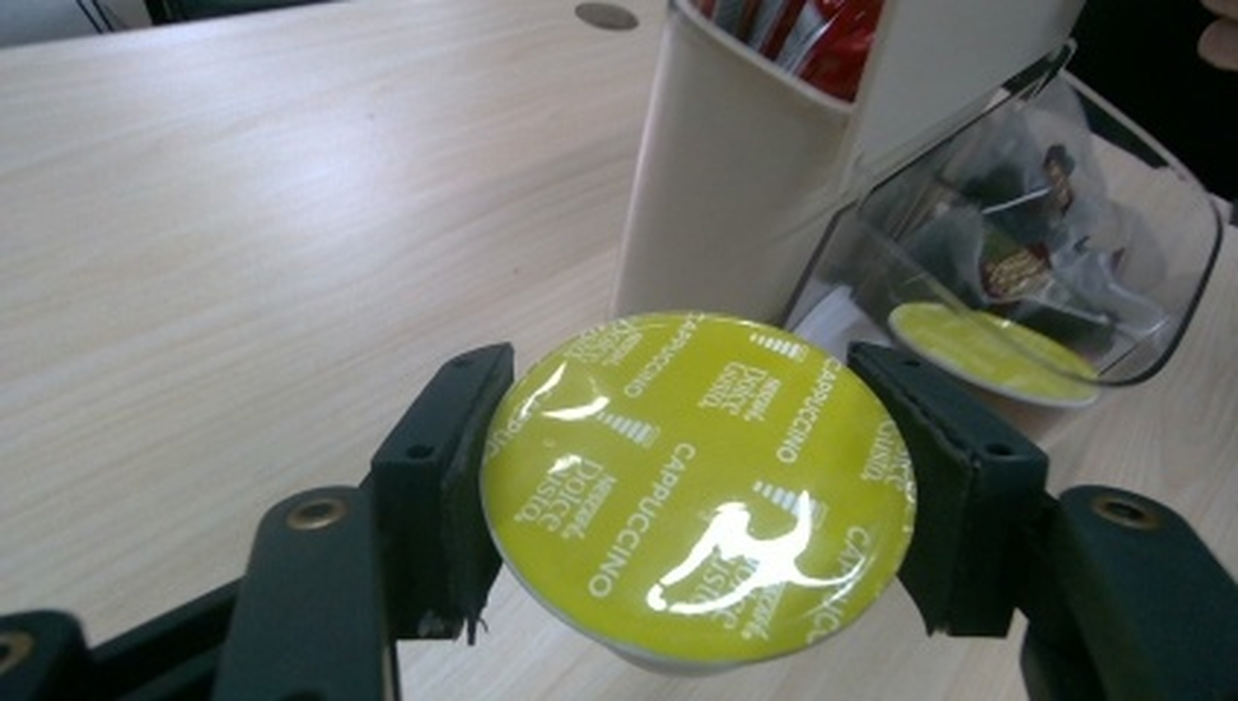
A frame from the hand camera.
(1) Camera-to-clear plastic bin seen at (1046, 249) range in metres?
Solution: 0.207 metres.
